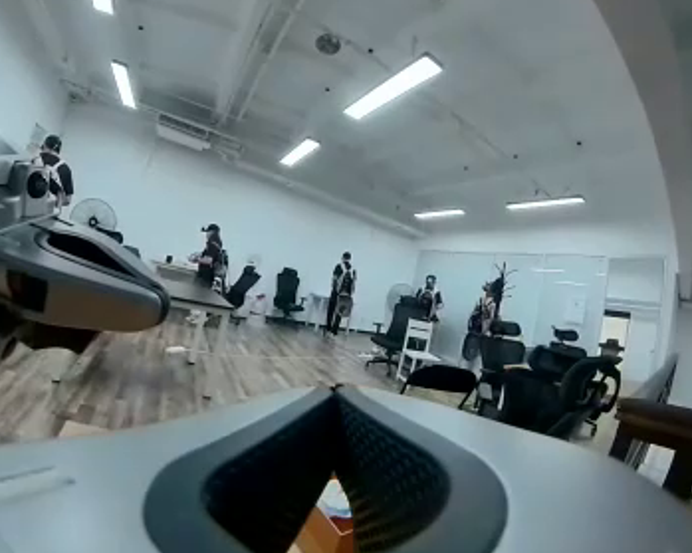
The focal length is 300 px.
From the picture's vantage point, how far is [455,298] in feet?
20.244

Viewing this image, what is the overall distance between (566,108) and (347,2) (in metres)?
2.872

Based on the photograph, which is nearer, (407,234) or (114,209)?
(114,209)

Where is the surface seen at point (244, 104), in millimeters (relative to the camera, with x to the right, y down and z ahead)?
(-1528, -2580, 3929)

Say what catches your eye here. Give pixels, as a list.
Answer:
- orange box (334, 518)

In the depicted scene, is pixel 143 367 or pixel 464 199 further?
pixel 464 199

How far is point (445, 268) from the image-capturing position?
6501mm

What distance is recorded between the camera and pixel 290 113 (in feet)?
14.754

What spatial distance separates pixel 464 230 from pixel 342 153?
313.0 centimetres

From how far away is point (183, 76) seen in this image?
3401mm

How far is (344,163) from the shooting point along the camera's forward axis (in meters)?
6.018

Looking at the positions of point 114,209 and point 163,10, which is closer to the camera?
point 163,10

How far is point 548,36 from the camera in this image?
1999 mm

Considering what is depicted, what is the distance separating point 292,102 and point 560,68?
363.8 centimetres

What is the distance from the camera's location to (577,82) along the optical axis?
241.5 cm

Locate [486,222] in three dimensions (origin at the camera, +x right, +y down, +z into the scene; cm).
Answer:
(295.3, -107.7, 589.2)

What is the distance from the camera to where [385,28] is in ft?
7.984

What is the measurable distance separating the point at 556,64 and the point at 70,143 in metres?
7.090
